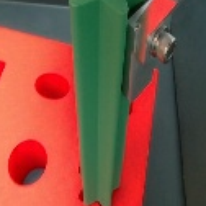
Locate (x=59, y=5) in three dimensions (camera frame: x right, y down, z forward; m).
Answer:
(-0.068, -0.114, 0.402)

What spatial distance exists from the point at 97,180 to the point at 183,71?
0.636 feet

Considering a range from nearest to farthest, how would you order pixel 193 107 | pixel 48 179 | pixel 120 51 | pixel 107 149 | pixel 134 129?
pixel 120 51, pixel 107 149, pixel 48 179, pixel 134 129, pixel 193 107

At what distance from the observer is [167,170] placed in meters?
0.290

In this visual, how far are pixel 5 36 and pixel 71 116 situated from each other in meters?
0.117

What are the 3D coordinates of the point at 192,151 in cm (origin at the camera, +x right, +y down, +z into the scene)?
(10.0, 4.1, 28.5)

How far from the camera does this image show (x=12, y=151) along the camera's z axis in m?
0.240

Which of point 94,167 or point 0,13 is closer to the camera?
point 94,167

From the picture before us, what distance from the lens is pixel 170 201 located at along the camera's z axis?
0.274 meters

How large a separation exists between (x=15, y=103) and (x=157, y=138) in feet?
0.543

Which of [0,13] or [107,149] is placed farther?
[0,13]

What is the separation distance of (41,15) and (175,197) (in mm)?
273

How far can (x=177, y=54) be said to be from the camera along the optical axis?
1.166ft

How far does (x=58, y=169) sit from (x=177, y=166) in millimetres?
141

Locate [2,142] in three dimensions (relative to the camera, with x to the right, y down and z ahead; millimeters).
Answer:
(-96, 29, 243)

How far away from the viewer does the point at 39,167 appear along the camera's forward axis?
0.279m

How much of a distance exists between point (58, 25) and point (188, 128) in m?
0.217

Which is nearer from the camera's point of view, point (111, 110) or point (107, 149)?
point (111, 110)

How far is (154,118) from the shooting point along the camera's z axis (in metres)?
0.319

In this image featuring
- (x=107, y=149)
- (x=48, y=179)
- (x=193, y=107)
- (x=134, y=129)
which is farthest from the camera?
(x=193, y=107)

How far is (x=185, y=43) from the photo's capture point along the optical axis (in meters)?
0.350

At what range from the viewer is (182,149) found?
0.973 feet

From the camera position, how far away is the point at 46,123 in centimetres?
25.4
